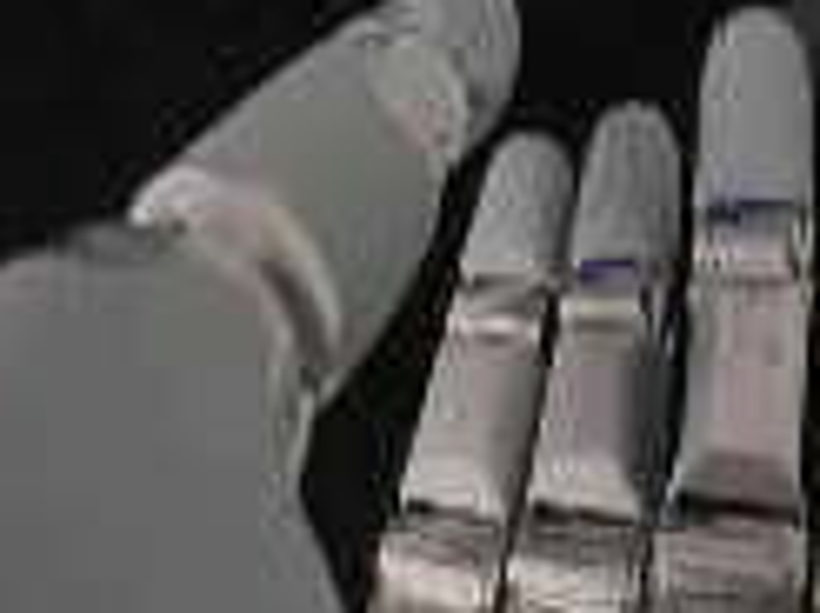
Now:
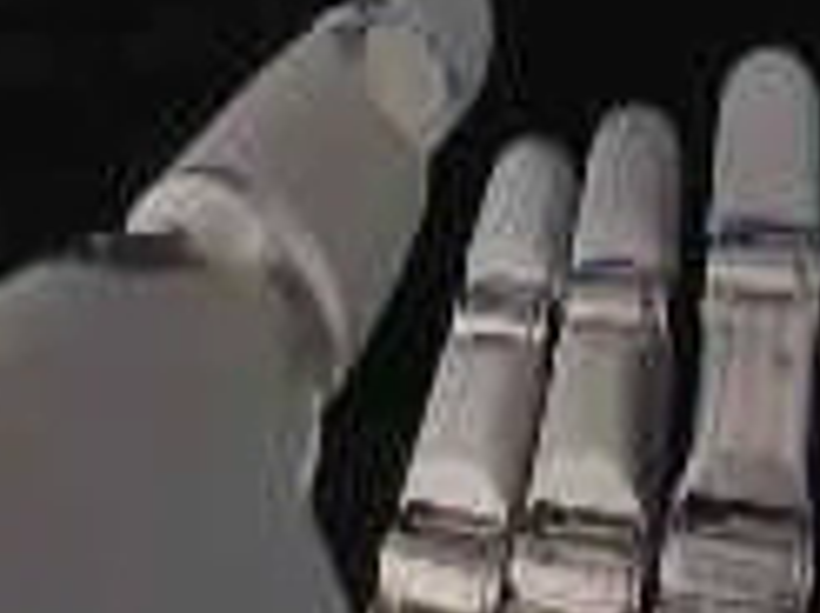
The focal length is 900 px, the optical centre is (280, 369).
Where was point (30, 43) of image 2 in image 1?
out of view
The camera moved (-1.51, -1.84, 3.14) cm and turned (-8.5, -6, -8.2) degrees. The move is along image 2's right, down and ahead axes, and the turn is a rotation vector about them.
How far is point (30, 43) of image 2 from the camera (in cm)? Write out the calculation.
In image 1: out of view, so can't triangulate
Depth by eye ≈ 77.4 cm
